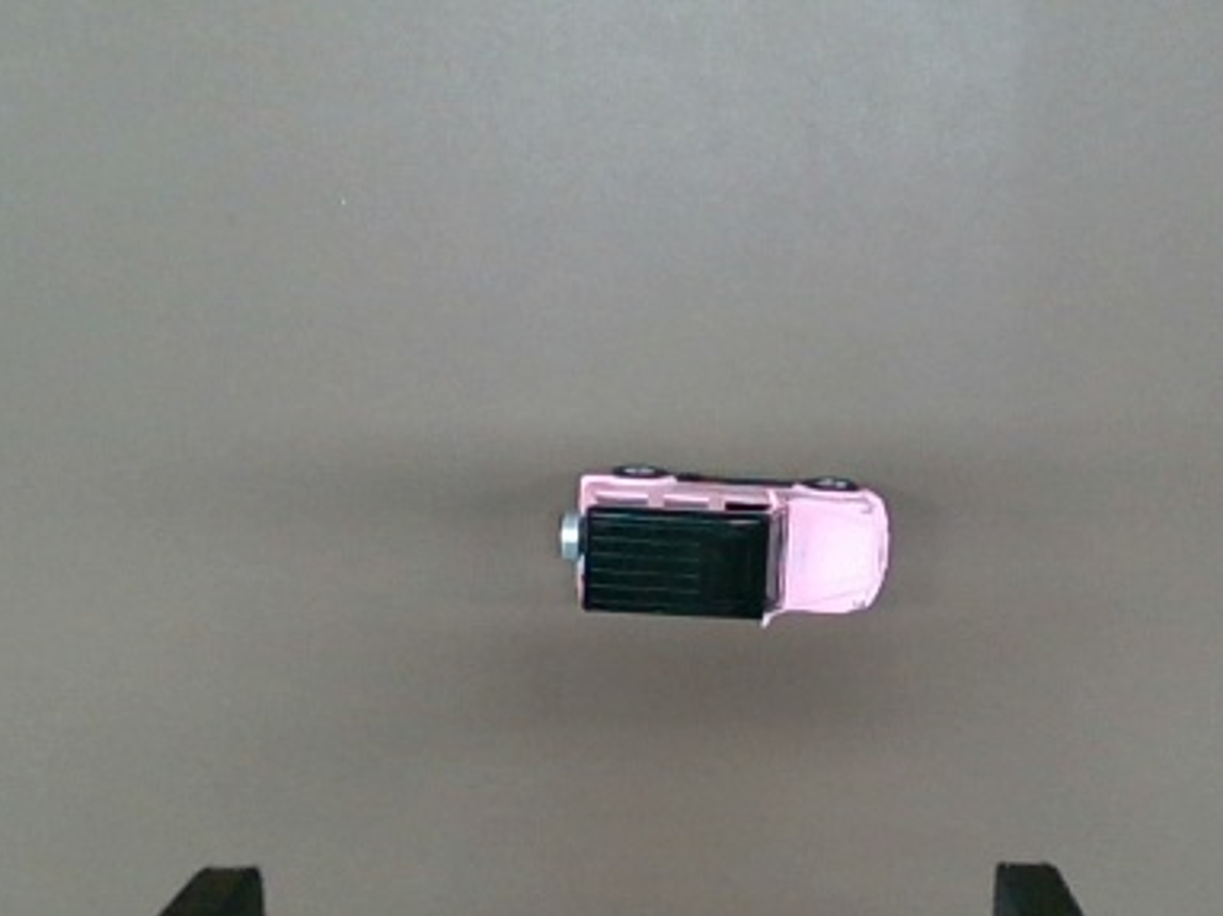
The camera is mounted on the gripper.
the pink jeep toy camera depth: 0.467 meters
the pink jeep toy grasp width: 0.052 meters
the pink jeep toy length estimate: 0.127 meters
